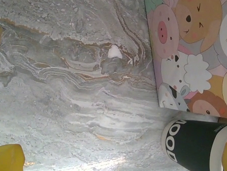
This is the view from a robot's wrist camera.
How far forward, along the gripper's axis, is the bag at (x=213, y=33) from the tips of the jaws? Report lengths in centimeters. Number only.
Answer:
13
Which way and how far, horizontally and vertically, to line the fingers up with the bag at (x=213, y=33)? Report lengths in centimeters. Number only. Count left and up as positive.
Answer:
-9, +3
